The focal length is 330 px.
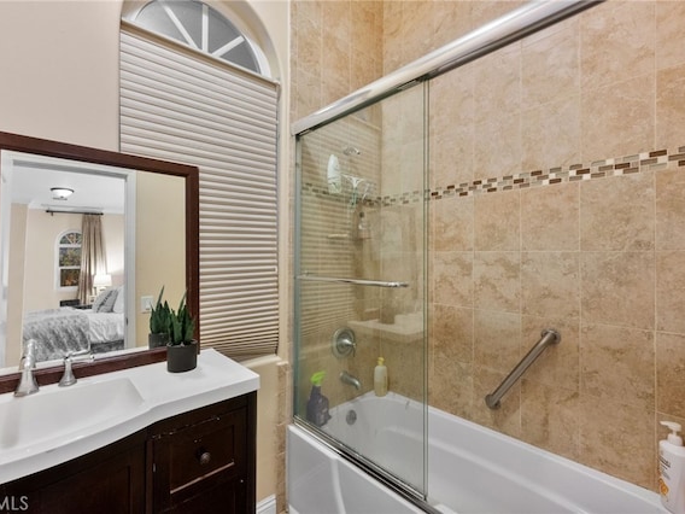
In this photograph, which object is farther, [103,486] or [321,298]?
[321,298]

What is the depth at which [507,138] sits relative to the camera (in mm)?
1574

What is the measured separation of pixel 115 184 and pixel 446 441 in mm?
1897

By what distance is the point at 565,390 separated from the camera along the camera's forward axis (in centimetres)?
144

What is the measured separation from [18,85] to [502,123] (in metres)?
1.85

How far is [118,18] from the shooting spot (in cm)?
112

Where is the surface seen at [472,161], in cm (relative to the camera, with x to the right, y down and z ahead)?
(65, -48, 168)

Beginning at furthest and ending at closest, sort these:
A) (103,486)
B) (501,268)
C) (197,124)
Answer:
(501,268), (197,124), (103,486)

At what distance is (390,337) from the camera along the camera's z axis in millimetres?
1537

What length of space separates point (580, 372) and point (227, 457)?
1.41 metres

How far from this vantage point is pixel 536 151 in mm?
1488

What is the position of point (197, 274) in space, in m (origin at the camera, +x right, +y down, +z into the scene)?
(-0.59, 0.07, 1.30)

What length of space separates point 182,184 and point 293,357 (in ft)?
3.19

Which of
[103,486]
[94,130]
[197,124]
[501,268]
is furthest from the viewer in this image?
[501,268]

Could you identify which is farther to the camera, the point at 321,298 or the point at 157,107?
the point at 321,298

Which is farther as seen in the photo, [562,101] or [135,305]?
[562,101]

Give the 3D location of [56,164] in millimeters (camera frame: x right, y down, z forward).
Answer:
(-933, -300, 1025)

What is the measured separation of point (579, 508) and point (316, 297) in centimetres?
136

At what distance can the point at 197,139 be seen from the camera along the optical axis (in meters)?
1.32

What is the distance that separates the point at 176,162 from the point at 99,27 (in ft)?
1.58

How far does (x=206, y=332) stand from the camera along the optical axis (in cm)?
135

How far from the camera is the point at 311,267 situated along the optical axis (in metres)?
1.67

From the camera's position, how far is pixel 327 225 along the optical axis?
5.49 ft
